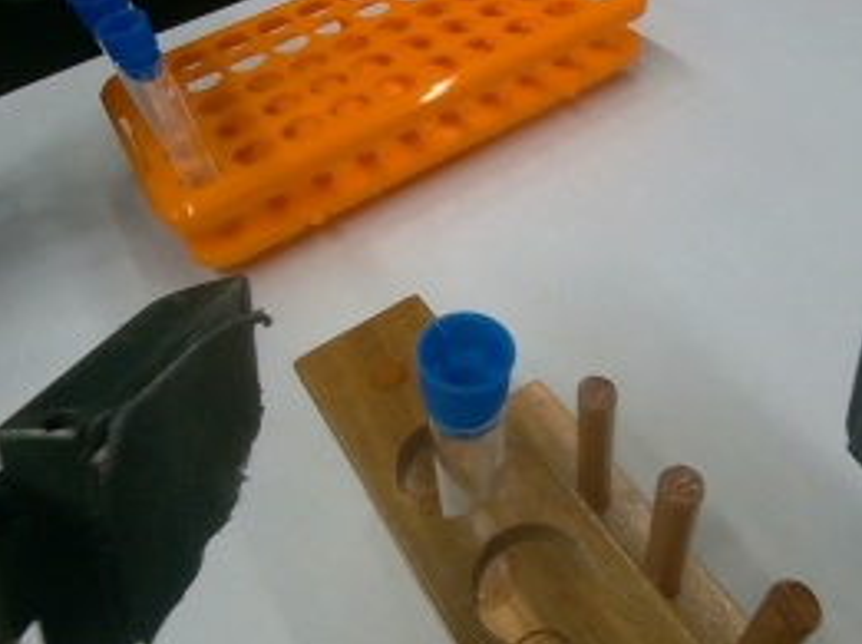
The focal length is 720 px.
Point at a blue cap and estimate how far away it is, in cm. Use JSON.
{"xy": [464, 351], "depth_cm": 11.9}
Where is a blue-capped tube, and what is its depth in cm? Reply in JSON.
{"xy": [123, 34], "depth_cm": 22.8}
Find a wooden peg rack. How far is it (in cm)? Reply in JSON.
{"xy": [546, 599], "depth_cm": 13.6}
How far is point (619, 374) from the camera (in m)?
0.257
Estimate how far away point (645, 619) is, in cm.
12.4
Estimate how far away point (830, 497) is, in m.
0.219
